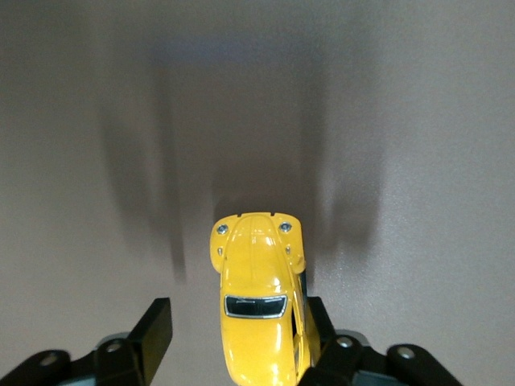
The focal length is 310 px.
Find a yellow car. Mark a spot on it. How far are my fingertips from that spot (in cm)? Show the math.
Where the fingertips would meet: at (239, 307), depth ≈ 16.4 cm
Yellow car: at (256, 252), depth ≈ 13.7 cm
Ahead = object depth − fingertip depth = 13.7 − 16.4 = -2.7 cm
Right of the fingertips ≈ 0.9 cm
Down from the fingertips ≈ -3.4 cm
Straight-line distance = √(ahead² + right² + down²) = √((-2.7)² + 0.9² + (-3.4)²) = 4.4 cm
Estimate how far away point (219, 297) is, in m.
0.181
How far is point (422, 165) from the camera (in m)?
0.148
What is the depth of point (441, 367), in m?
0.095
